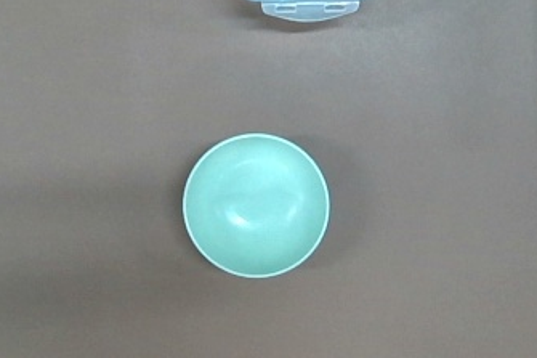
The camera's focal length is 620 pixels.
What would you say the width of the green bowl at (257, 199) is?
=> Approx. 139 millimeters
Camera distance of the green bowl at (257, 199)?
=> Approx. 610 millimeters
